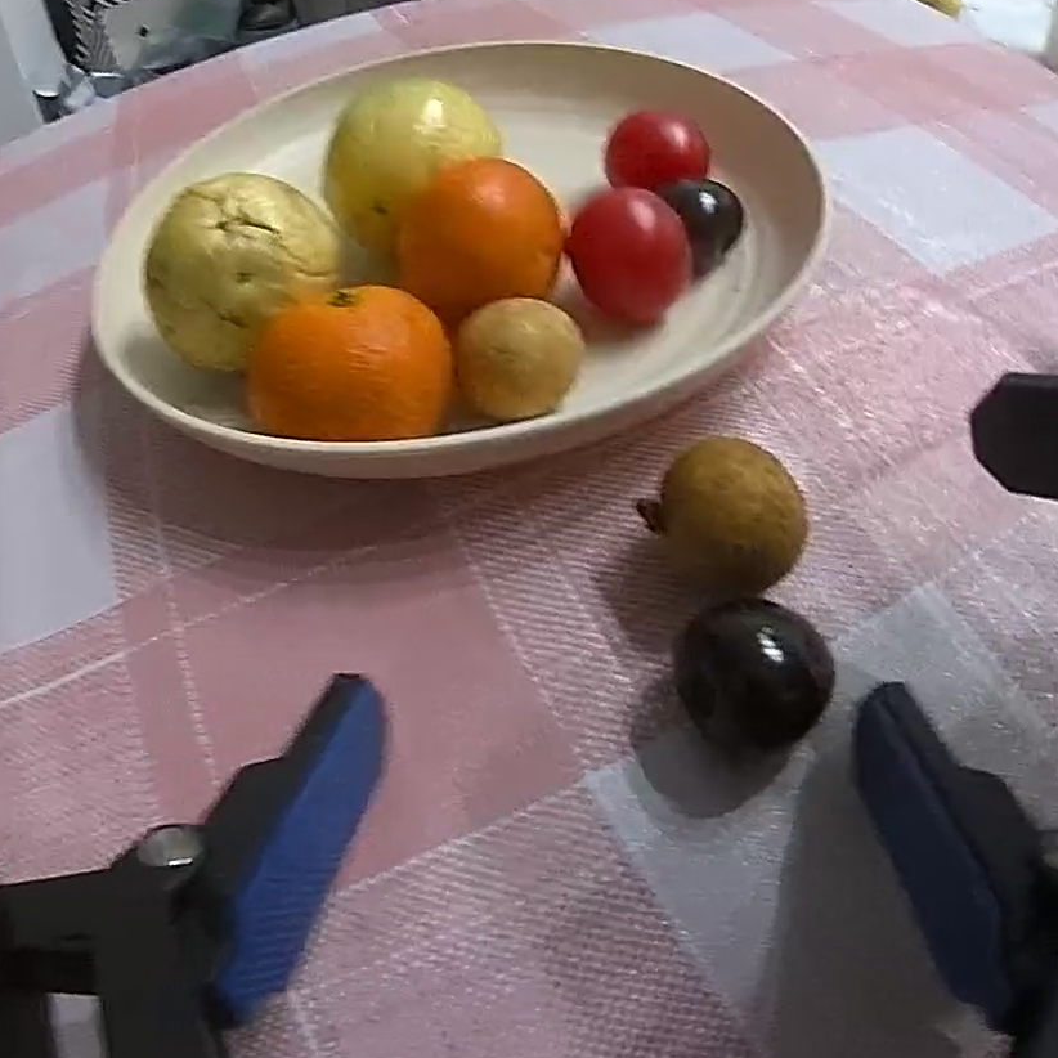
<question>How wide is the loose brown longan @ [734, 516] where the fingers would close on it? Tell me briefly.</question>
<answer>About 29 mm, judging by the image.</answer>
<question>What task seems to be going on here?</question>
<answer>Picking up fruit, perhaps to put in the dish</answer>
<question>Calculate the distance from the loose dark plum @ [752, 673] to the loose brown longan @ [734, 516]. Answer in a sentence.</question>
<answer>My estimate is 30 mm.</answer>
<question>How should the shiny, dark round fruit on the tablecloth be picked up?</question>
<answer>Close the fingers gently around its sides, since it is smooth and could roll away or bruise.</answer>
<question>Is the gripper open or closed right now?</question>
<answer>The gripper is open, with its two blue-padded fingers spread apart.</answer>
